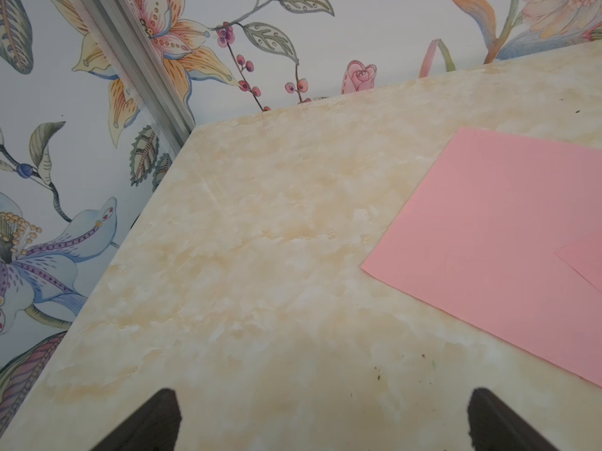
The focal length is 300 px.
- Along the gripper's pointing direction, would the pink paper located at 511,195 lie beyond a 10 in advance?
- no
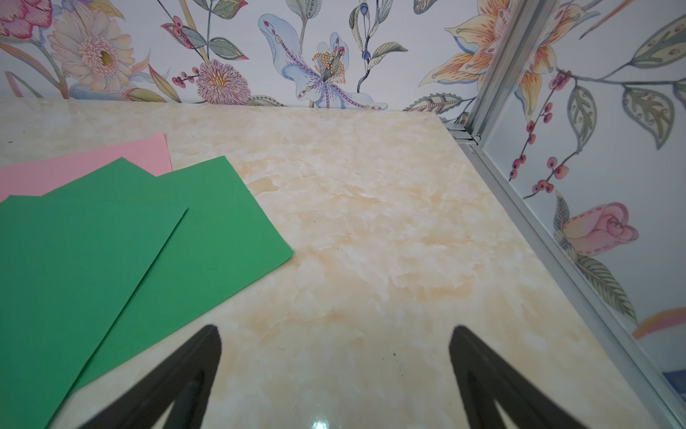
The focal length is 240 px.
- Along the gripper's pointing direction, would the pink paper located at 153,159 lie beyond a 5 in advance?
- yes
